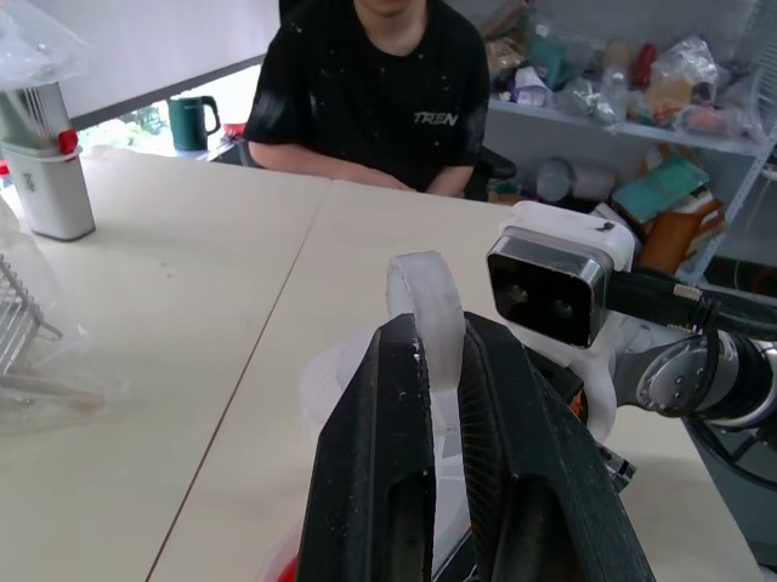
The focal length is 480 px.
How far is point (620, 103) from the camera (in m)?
1.448
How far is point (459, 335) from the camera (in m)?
0.091
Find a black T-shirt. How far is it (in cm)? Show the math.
Location: (401, 115)
Edges: (270, 48), (486, 111)
Size in the image = sqrt((486 - 270)^2 + (111 - 48)^2) = 225 px
Actual size: about 42.2 cm
Distance from the camera = focal length * actual size / size in the image = 480 * 42.2 / 225 = 90.0 cm
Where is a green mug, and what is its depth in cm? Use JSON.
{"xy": [187, 109], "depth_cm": 141.5}
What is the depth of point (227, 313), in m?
0.446
